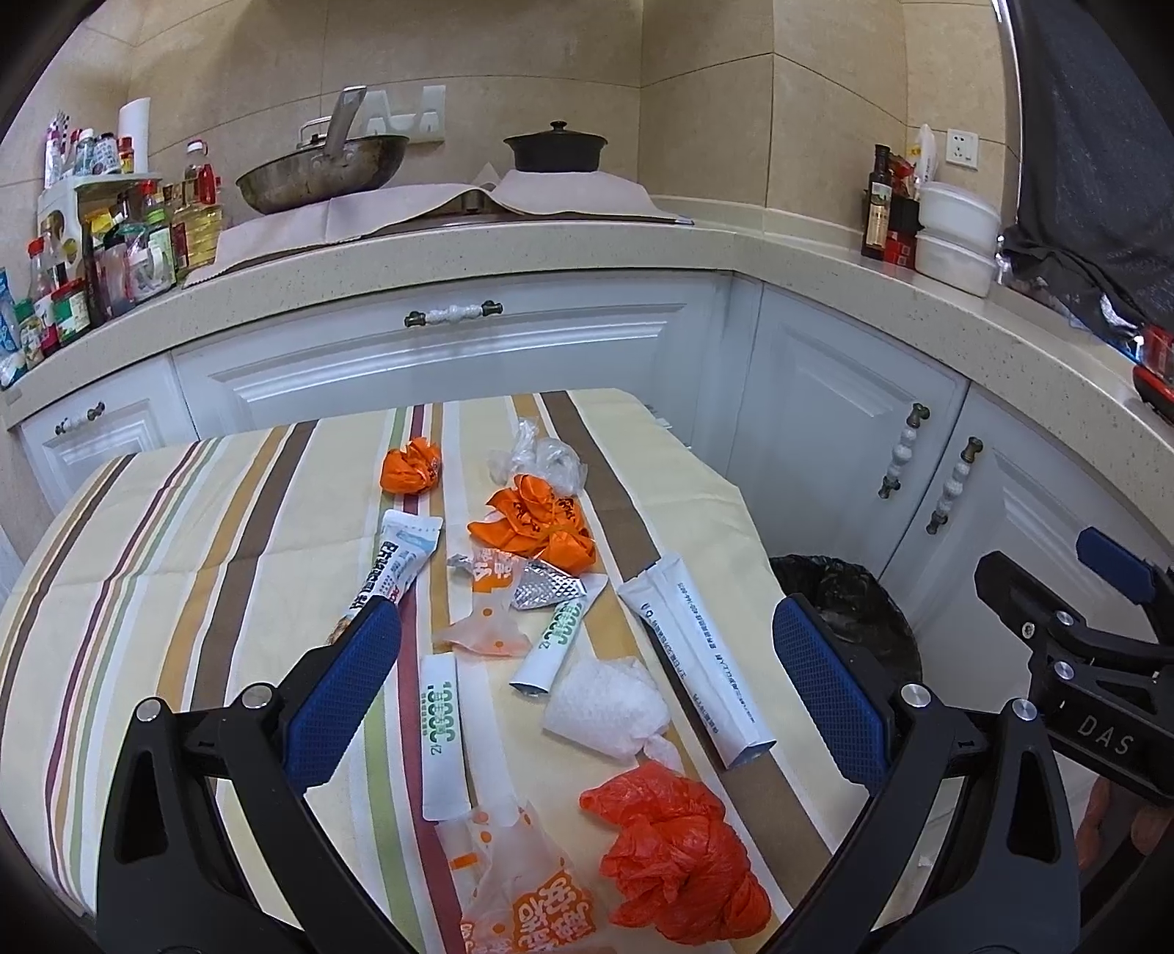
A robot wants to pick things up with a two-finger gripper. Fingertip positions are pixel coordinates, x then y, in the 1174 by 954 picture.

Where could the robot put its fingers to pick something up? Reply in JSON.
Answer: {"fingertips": [[642, 669], [731, 641]]}

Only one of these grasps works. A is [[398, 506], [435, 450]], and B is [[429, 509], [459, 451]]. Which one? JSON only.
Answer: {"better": "A", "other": "slips"}

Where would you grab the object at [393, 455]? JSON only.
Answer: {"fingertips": [[368, 497], [459, 463]]}

